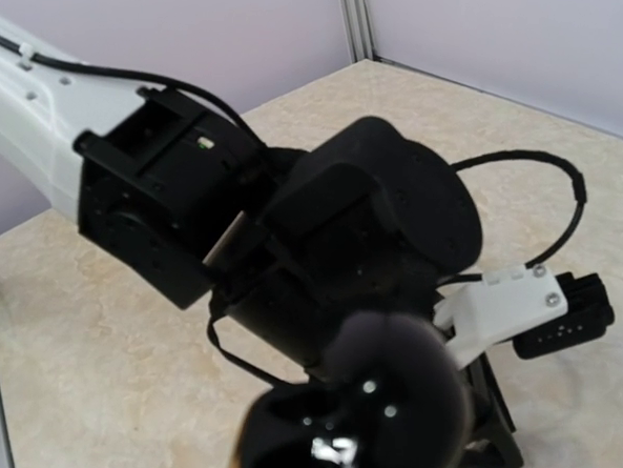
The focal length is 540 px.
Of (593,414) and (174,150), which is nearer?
(174,150)

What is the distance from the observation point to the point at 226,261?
0.228 m

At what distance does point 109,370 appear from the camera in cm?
45.5

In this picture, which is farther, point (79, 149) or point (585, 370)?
point (585, 370)

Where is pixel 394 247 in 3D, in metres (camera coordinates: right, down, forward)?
(0.029, 0.005, 0.189)

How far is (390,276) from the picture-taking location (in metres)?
0.195

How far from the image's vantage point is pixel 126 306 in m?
0.521

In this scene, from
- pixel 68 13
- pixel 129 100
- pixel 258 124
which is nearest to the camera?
pixel 129 100

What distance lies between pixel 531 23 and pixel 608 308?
533 millimetres

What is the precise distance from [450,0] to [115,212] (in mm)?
694

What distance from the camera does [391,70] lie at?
0.869 meters

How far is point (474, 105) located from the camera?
2.323 ft

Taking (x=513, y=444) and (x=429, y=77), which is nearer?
(x=513, y=444)

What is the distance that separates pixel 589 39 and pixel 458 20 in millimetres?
222

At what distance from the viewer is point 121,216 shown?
0.214 metres

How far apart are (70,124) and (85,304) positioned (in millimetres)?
369

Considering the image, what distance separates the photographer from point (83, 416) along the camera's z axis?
41.6 cm

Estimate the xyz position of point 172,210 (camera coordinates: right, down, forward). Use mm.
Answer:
(-54, -9, 206)

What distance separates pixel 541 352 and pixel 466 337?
1.59 inches

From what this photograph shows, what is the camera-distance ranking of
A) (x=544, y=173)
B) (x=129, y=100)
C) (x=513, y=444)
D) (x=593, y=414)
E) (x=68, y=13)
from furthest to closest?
(x=68, y=13), (x=544, y=173), (x=593, y=414), (x=513, y=444), (x=129, y=100)

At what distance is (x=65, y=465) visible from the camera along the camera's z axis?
14.96 inches

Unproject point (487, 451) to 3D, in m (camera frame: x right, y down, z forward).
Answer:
(0.105, 0.129, 0.298)

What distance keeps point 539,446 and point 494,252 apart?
196mm
